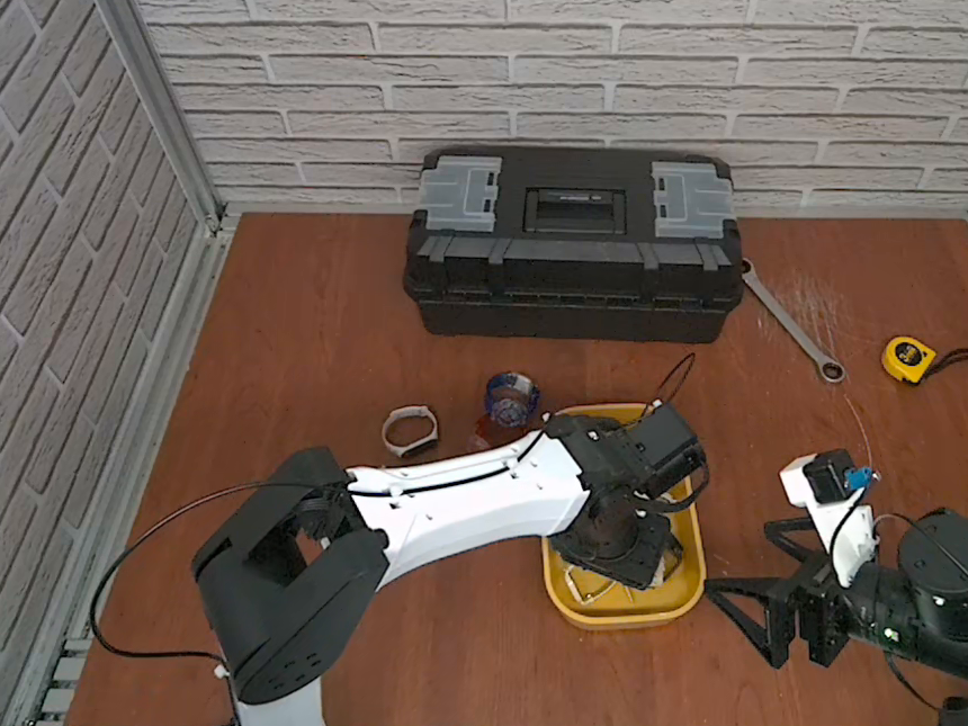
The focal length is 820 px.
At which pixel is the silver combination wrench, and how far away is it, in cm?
(831, 370), 105.4 cm
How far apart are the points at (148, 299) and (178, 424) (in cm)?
20.0
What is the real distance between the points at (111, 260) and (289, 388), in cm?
26.8
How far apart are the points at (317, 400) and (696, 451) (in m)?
0.533
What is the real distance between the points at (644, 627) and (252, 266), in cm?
73.0
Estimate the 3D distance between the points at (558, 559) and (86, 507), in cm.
59.9
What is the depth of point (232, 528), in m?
0.493
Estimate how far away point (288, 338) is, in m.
1.083
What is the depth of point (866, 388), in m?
1.043
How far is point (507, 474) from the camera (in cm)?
55.8
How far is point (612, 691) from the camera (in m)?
0.820
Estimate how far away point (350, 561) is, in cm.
45.1
